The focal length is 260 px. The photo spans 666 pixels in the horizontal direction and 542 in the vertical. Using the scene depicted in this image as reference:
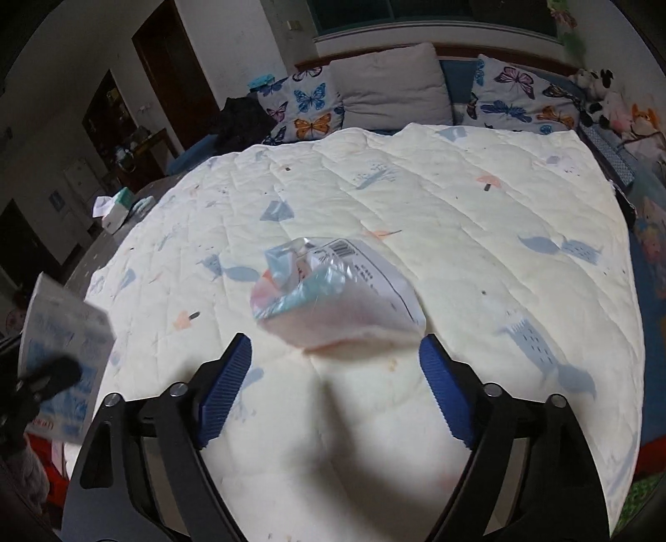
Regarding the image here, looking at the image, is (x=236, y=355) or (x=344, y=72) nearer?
(x=236, y=355)

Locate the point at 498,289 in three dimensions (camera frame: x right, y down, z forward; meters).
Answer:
(0.116, 0.014, 0.156)

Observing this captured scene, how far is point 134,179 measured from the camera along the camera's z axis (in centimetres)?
211.3

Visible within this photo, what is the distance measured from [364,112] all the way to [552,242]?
1.29m

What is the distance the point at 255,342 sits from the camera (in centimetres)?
18.0

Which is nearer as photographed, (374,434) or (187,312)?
(374,434)

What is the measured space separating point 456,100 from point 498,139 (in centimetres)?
109.3

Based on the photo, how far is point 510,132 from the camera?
263mm

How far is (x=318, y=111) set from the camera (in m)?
1.26

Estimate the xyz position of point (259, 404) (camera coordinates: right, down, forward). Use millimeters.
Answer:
(-50, 89, 147)

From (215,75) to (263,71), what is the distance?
0.48 m

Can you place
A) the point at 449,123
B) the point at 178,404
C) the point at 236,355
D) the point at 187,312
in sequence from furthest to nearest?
the point at 449,123 > the point at 187,312 > the point at 236,355 > the point at 178,404

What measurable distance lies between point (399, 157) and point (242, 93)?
1.91 meters

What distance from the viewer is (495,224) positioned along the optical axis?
0.19 meters

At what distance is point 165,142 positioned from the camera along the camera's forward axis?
86.71 inches

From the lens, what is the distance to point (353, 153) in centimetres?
33.7

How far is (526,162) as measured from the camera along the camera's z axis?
0.732 feet

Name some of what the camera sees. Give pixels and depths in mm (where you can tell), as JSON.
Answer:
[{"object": "cream quilt", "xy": [458, 209], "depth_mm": 217}, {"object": "crumpled clear plastic wrapper", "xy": [333, 300]}]
